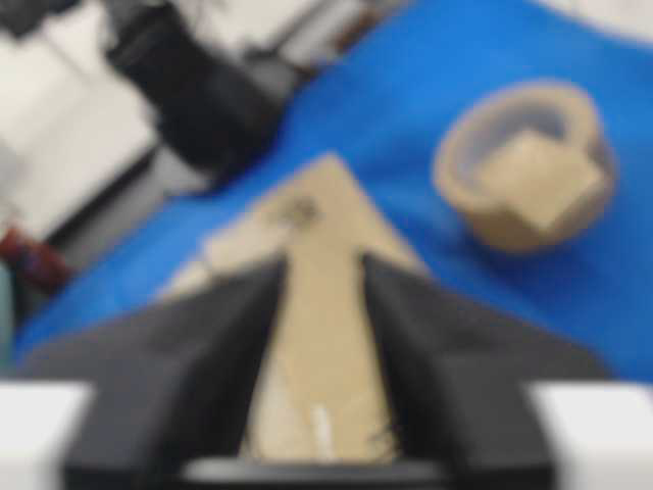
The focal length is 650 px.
Next: pixel (159, 92) or pixel (86, 419), which is closer to the camera?
pixel (86, 419)
Find the depth of pixel (254, 125). (Unit: mm)
728 millimeters
From where this photo was taken, how far away is pixel (139, 72), in mm?
687 millimeters
What's the spatial distance between pixel (159, 92) and pixel (245, 164), in mm?
122 millimeters
For this image, determine the depth of pixel (245, 164). (Unit: mm)
705 millimeters
